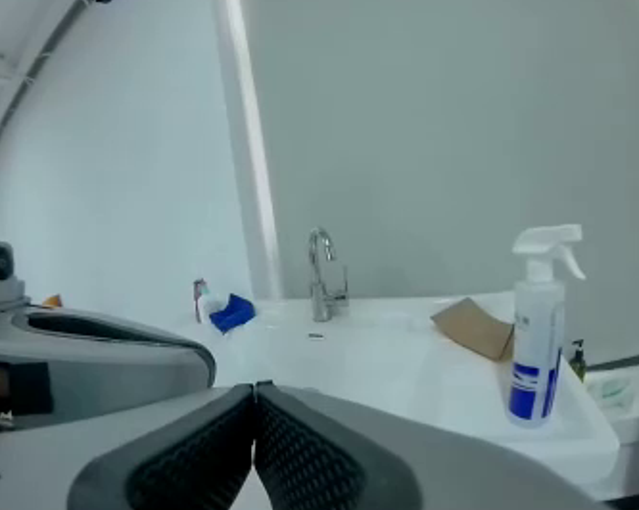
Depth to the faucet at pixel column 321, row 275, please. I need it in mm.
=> 776 mm
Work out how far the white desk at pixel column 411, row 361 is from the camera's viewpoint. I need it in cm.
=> 57.6 cm
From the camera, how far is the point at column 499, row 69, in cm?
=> 73.9 cm
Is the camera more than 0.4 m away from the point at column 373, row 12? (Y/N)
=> Y
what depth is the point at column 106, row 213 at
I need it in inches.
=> 47.2 in
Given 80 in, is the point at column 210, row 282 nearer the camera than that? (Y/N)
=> Y
